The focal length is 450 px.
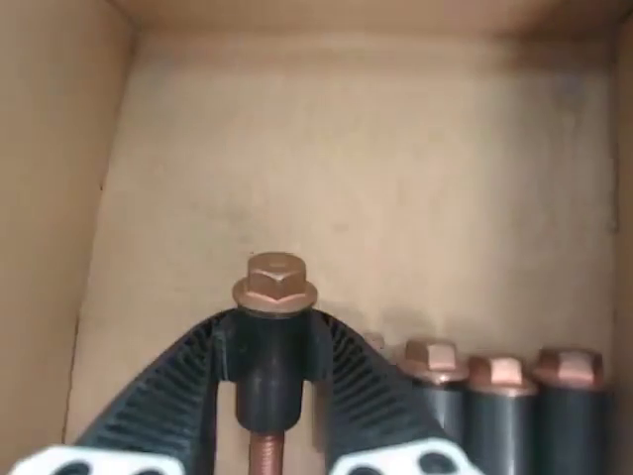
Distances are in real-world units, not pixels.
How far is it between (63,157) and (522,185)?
0.157 m

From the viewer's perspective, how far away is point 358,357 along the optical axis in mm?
105

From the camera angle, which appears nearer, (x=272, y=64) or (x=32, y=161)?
(x=32, y=161)

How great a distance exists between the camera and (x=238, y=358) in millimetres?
117

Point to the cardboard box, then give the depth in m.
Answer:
[327, 158], 0.165 m

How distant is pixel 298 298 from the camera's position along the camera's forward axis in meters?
0.114

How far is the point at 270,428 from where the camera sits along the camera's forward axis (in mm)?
118

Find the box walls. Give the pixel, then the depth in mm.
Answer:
(59,197), 157 mm

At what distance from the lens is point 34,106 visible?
5.54 inches

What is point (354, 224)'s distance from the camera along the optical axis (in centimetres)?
16.0

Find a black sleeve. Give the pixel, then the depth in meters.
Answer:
(268, 372), 0.115 meters

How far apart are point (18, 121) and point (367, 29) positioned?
117mm

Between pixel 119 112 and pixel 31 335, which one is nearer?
pixel 31 335

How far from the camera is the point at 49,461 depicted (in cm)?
7.2

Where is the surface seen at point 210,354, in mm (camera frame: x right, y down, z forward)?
(-25, 27, 105)

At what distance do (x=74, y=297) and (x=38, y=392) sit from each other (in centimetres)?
3.5

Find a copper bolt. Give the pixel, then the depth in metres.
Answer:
(274,282), 0.111 metres

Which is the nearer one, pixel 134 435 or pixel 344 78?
pixel 134 435

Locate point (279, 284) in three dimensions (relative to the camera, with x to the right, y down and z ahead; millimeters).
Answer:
(-9, 12, 111)

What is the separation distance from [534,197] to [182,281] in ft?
0.423

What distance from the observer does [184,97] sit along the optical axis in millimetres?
179
